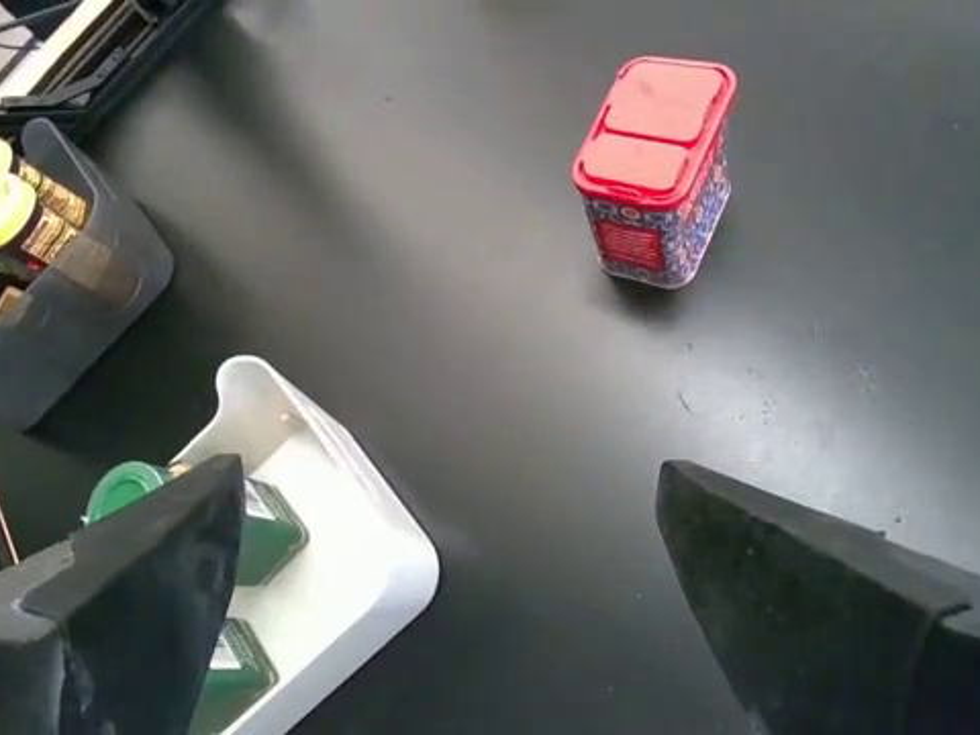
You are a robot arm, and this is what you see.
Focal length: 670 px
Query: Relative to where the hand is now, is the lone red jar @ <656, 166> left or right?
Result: Right
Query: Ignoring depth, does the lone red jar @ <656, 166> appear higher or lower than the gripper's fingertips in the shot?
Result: Higher
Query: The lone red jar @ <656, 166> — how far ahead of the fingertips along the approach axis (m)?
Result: 0.18 m
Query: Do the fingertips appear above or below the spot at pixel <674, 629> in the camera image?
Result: Above
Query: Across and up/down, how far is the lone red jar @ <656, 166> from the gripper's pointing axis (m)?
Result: Right by 0.09 m and up by 0.04 m
